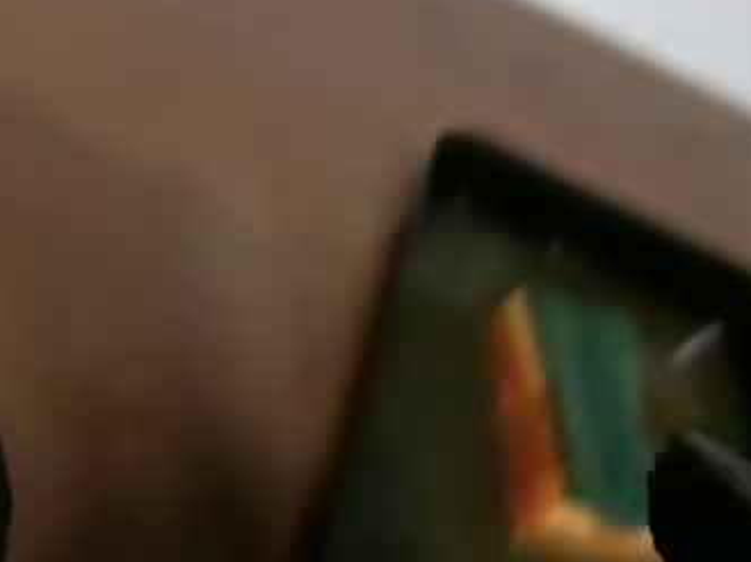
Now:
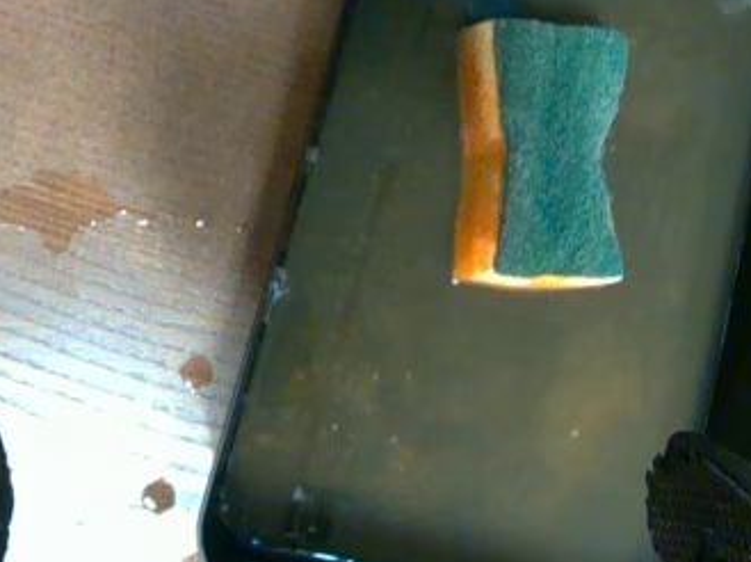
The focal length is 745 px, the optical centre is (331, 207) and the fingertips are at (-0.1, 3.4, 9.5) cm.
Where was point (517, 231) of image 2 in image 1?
[581, 461]
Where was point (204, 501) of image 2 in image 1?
out of view
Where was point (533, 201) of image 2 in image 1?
[589, 436]
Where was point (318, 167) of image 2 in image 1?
[367, 443]
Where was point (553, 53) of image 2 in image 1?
[577, 321]
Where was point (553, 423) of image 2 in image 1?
out of view
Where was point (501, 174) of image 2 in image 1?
[552, 416]
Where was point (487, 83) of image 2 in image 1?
[522, 343]
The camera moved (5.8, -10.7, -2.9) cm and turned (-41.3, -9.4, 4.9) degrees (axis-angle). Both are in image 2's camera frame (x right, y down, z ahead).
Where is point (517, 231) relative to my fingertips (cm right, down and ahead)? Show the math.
In image 1: (581, 461)
Lens distortion: small
Corrected for the turn = (581, 461) rotated by (41.3, 9.4, -4.9) degrees = (741, -136)
Parallax in y = -136 - 231 = -367 px
Pixels from centre = -136 - 207 = -343 px
Depth = (focal length * move down - pixels from centre * move ahead) / parallax = (745 * (-10.7) - (-343) * (-2.9)) / (-367) = (-7971.5 - 994.7) / (-367) = -8966.2 / (-367) = 24.4 cm
Right of the camera = (x - centre x) * depth / focal length = (517 - 331) * 24.4 / 745 = 6.1 cm
Down from the camera = (y - centre y) * depth / focal length = (231 - 207) * 24.4 / 745 = 0.8 cm
Offset = (right, down, depth) - fingertips = (6.1, 0.8, 24.4) - (-0.1, 3.4, 9.5) = (6.2, -2.6, 14.9) cm
If I closed now, would that point be between the fingertips? no
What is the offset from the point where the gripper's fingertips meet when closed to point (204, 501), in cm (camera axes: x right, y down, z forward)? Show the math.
In image 1: out of view, so can't triangulate
Depth by eye: about 23.4 cm
Right of the camera = (x - centre x) * depth / focal length = (204 - 331) * 23.4 / 745 = -4.0 cm
Down from the camera = (y - centre y) * depth / focal length = (501 - 207) * 23.4 / 745 = 9.2 cm
Offset = (right, down, depth) - fingertips = (-4.0, 9.2, 23.4) - (-0.1, 3.4, 9.5) = (-3.9, 5.8, 13.9) cm
If I closed now, would that point be between the fingertips? no
